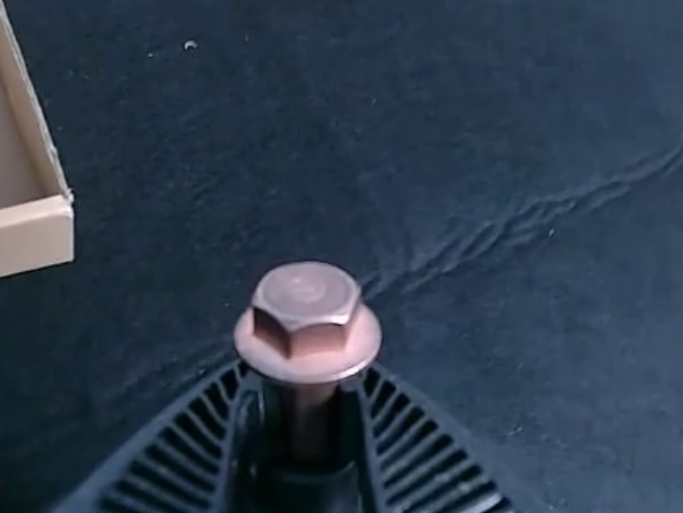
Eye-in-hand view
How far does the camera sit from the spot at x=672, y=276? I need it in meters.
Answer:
Depth: 0.300m.
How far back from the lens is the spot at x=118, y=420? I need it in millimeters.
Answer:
It's about 231mm away.
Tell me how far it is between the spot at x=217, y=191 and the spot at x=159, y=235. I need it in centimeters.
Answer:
Looks like 2.8cm.
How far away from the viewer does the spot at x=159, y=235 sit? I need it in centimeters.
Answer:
That's 26.0cm.
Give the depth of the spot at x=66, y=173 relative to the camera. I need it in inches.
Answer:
It's roughly 10.3in from the lens.
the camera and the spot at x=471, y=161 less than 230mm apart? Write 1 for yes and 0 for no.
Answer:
0
